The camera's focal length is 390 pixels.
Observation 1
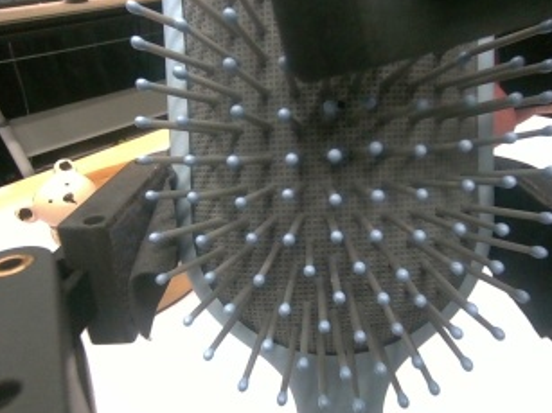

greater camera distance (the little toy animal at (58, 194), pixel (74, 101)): pixel (74, 101)
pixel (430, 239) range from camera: 8.1 cm
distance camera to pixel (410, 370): 20.1 cm
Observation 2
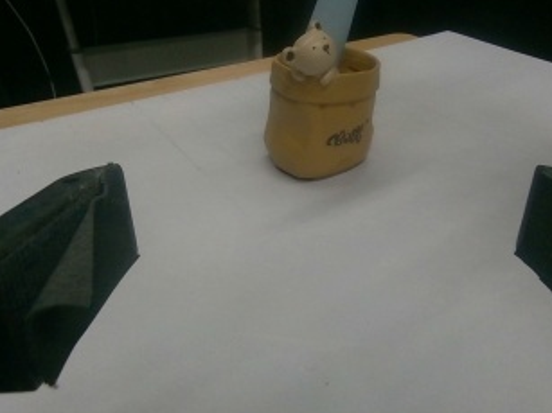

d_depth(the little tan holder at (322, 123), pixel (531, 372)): 9.4 cm
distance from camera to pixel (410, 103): 40.4 cm
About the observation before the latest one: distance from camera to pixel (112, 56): 165.5 cm
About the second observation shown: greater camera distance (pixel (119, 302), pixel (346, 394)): pixel (119, 302)
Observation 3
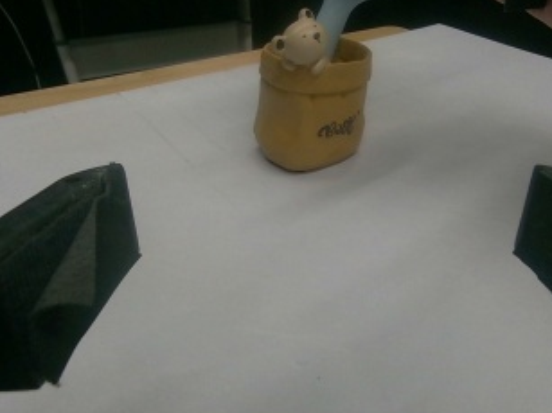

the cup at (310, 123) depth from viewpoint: 26.1 cm
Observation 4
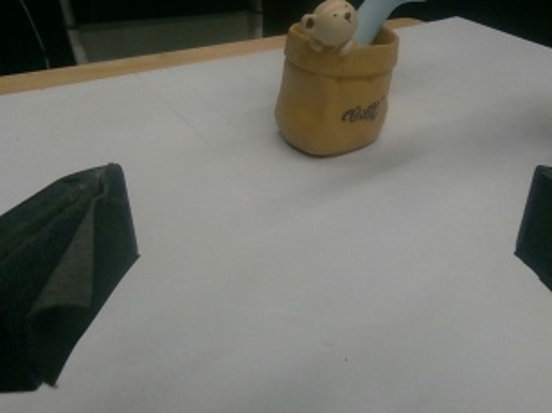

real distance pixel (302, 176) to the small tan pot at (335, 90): 6.0 cm
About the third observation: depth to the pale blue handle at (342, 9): 24.5 cm
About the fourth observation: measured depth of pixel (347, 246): 21.3 cm
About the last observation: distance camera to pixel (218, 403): 14.9 cm
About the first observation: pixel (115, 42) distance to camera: 164.5 cm
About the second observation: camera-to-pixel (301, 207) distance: 26.7 cm
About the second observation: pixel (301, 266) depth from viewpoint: 22.3 cm
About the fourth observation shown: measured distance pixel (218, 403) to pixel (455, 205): 18.2 cm
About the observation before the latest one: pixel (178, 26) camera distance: 168.4 cm
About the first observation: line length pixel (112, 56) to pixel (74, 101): 23.8 cm
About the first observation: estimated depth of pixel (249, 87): 8.4 cm
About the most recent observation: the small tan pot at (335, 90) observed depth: 24.9 cm
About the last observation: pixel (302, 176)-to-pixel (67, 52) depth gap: 123.4 cm
